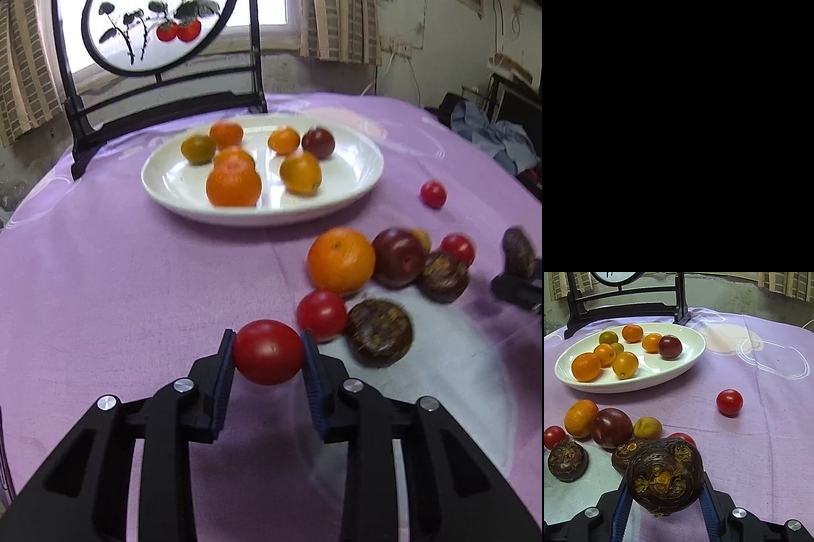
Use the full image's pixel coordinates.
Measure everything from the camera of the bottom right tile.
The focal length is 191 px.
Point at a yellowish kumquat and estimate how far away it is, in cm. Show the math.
Position in the image: (647, 428)
Endpoints: (633, 426), (662, 429)
Span in the image = √((662 - 633)² + (429 - 426)²) = 29 px
True span ≈ 2.8 cm
Distance = focal length · true span / span in the image = 191 · 2.8 / 29 = 18.4 cm
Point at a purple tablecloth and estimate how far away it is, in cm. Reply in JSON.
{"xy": [789, 450], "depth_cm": 16.8}
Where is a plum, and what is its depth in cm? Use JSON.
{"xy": [612, 428], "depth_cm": 16.6}
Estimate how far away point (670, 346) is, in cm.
27.5
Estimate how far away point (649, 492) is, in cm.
9.6
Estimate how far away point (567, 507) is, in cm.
14.5
